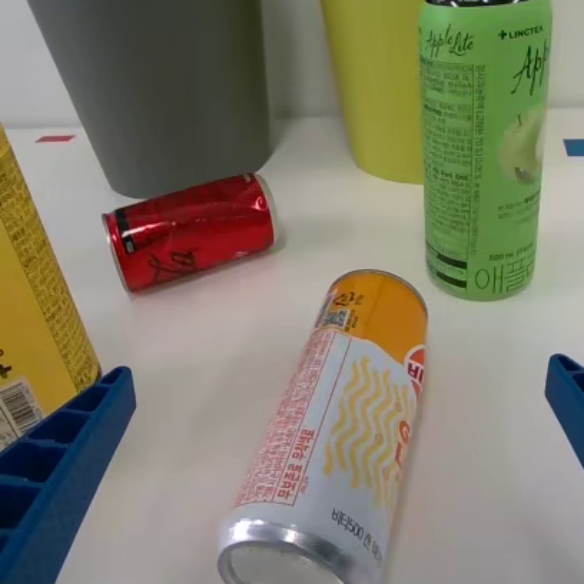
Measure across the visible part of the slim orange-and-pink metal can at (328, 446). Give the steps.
True size ≈ 5.2 cm
Opposite edges: (267, 433), (405, 463)
Size in pixels = sqrt((405 - 267)^2 + (463 - 433)^2) = 141 px
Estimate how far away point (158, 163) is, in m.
0.47
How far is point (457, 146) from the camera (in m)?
0.28
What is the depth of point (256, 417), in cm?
26.4
